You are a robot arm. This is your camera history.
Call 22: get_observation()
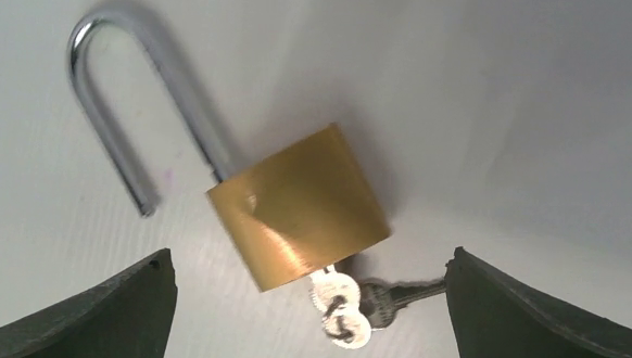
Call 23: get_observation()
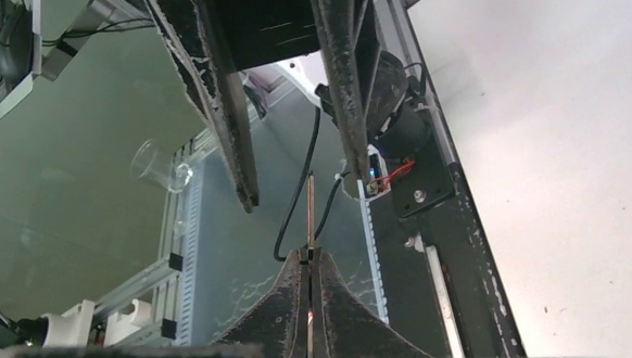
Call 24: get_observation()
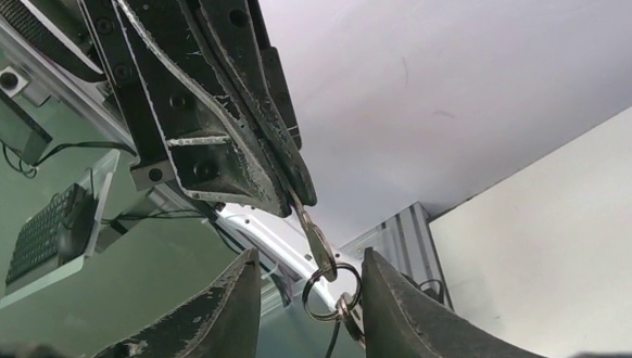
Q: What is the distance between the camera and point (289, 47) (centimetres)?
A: about 69.5 cm
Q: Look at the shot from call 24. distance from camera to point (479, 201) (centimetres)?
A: about 72.1 cm
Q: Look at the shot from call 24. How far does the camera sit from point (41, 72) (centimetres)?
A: about 69.0 cm
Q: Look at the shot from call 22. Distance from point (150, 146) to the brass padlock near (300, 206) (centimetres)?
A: about 7.6 cm
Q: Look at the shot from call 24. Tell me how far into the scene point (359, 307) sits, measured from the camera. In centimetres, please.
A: about 49.3 cm
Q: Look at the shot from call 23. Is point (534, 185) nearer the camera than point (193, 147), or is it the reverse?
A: point (534, 185)
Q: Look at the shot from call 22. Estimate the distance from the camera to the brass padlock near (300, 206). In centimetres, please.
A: about 16.2 cm
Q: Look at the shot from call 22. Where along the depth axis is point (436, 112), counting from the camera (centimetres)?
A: about 16.6 cm
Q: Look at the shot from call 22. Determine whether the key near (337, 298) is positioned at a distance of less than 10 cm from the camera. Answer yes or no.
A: no
